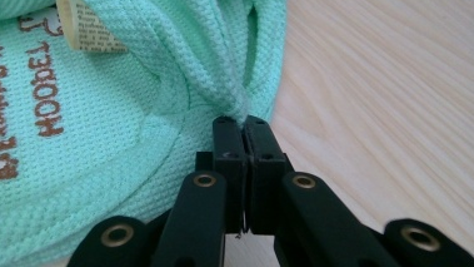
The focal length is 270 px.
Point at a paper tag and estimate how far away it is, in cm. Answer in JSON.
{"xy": [88, 19], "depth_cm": 9.5}
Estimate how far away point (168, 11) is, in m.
0.111
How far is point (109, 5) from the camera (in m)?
0.093
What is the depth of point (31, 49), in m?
0.104
